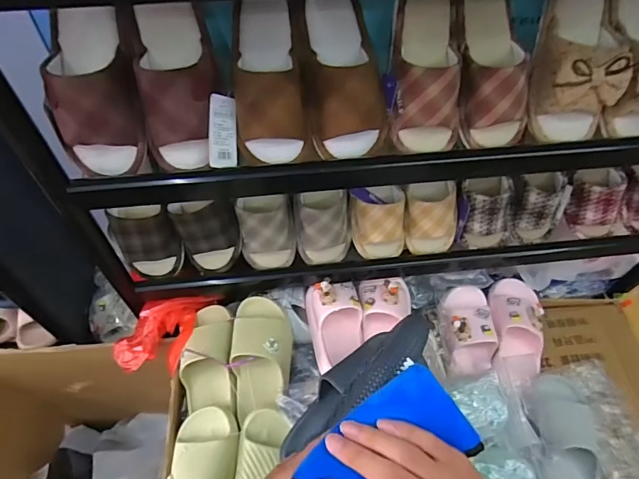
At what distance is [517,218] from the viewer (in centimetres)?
82.9

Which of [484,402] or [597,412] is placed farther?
[597,412]

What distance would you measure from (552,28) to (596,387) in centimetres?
66.6

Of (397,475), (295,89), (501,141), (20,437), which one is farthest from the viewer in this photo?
(20,437)

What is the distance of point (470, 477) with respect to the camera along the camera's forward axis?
0.331 meters

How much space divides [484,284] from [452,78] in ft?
1.602

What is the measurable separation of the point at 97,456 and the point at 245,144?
102.4 centimetres

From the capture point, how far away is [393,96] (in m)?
0.591

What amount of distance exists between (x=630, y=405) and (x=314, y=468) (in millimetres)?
812

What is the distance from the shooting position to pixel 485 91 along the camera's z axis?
1.874ft

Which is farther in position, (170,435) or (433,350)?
(433,350)

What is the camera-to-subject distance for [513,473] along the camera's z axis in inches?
25.86

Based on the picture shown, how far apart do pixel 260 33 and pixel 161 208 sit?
33.0 cm

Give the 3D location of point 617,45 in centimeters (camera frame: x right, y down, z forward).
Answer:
(38.7, -25.2, 57.4)

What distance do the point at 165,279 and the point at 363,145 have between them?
434 millimetres

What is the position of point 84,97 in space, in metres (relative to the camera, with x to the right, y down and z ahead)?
(-0.279, -0.169, 0.511)

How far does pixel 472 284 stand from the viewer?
94.6cm

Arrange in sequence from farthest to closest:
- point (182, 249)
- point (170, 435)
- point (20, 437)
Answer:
point (20, 437) → point (182, 249) → point (170, 435)

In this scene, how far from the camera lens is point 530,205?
0.795 m

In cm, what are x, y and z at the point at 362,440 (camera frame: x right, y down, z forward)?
(3.3, 15.7, 33.3)

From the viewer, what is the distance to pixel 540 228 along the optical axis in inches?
32.25

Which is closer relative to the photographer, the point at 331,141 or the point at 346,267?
the point at 331,141

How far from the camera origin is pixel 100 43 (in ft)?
1.819
